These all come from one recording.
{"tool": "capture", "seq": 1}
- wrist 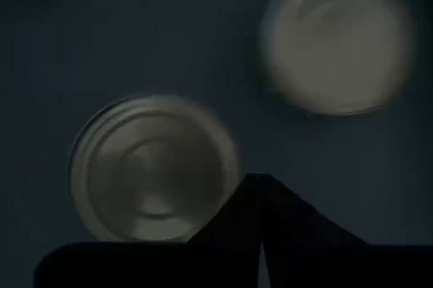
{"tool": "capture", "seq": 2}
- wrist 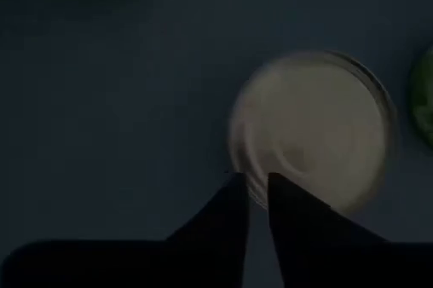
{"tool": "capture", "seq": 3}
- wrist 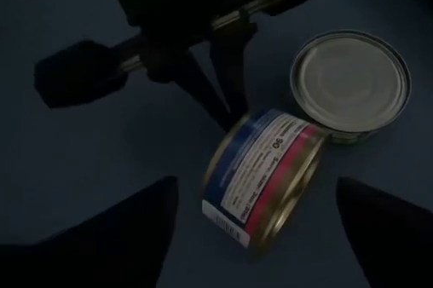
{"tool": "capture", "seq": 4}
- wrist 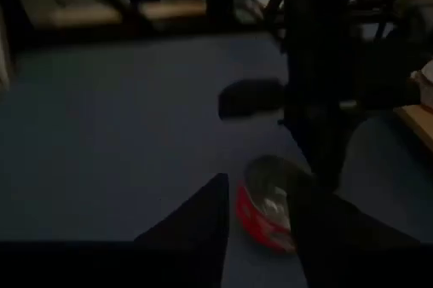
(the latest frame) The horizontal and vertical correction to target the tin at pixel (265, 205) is 0.7 inches to the right and 3.0 inches down.
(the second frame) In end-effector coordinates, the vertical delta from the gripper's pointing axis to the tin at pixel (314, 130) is 0.6 inches up.
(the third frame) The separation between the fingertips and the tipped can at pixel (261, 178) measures 1.2 inches.
